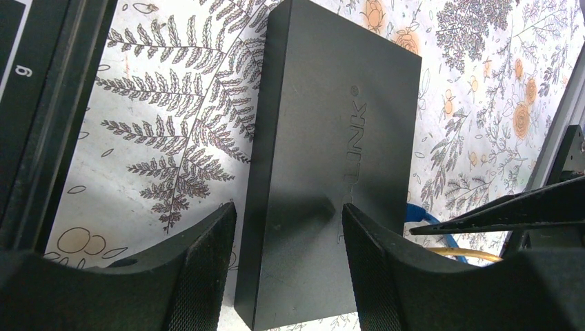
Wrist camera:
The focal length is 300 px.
Prompt: From the camera's point of view, is pixel (311, 64) more than 30 cm away? Write 1 for yes and 0 for no.
Response: 0

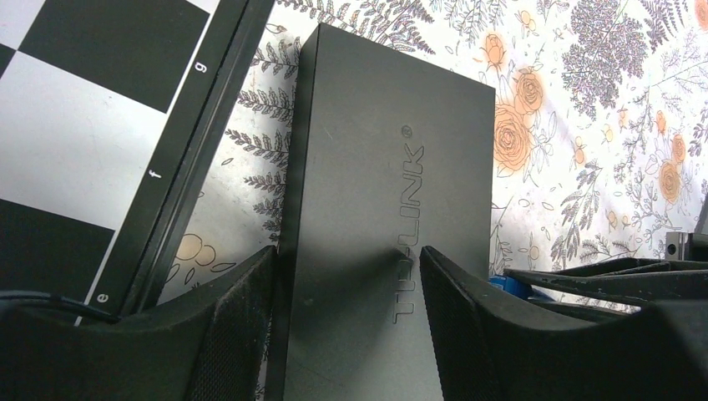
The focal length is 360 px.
Prompt: From the camera's point of view, is pixel (423, 336) more than 7 cm away? Write 1 for yes and 0 for no.
Response: 1

